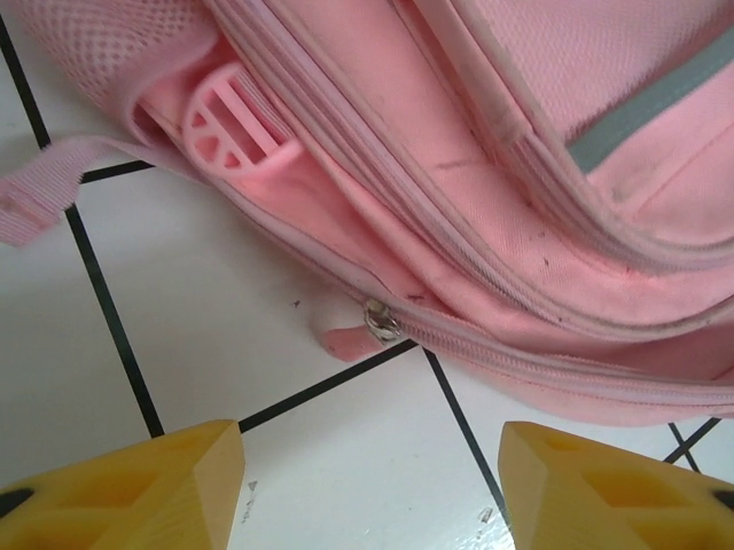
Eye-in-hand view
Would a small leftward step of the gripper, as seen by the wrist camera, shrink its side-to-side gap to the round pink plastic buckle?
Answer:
yes
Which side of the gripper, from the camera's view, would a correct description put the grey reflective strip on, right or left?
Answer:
right
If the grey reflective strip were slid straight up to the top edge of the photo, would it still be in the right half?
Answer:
yes
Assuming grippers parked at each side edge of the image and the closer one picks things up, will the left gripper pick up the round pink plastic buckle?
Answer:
yes
